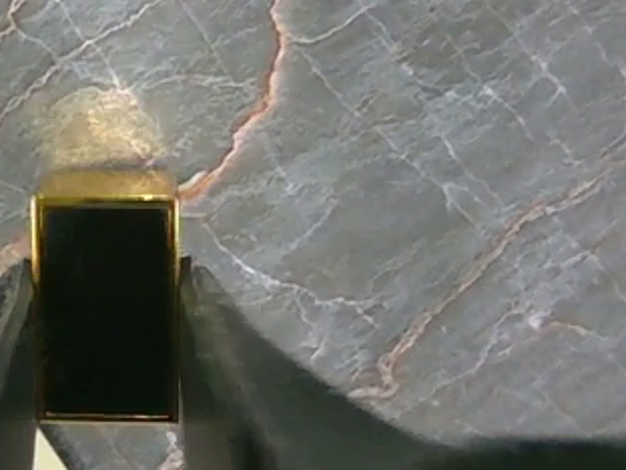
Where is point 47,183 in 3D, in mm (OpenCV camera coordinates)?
(-43, -8, 136)

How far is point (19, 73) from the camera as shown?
136mm

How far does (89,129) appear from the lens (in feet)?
0.47

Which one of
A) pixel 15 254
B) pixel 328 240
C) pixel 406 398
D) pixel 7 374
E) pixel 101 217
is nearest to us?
pixel 7 374

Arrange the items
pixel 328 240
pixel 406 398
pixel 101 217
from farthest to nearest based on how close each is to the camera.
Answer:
pixel 406 398
pixel 328 240
pixel 101 217

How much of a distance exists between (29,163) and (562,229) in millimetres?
108

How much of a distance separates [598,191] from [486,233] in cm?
2.4

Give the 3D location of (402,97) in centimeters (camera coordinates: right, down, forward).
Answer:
(1.5, -2.5, 16.2)

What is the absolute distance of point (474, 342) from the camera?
198 millimetres

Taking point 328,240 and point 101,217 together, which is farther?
point 328,240

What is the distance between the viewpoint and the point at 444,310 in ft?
0.62

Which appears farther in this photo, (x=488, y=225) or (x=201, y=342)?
(x=488, y=225)

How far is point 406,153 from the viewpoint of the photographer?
0.552ft

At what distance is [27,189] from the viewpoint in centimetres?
14.7

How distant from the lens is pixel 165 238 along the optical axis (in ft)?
0.43

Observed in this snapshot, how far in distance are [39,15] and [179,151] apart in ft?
0.12

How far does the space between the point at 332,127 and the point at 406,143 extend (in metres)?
0.01

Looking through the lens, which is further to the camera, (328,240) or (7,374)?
(328,240)

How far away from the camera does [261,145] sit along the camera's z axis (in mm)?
157

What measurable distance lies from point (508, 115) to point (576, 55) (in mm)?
16

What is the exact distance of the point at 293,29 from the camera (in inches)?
5.85

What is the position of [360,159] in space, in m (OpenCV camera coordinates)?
(0.008, -0.014, 0.166)
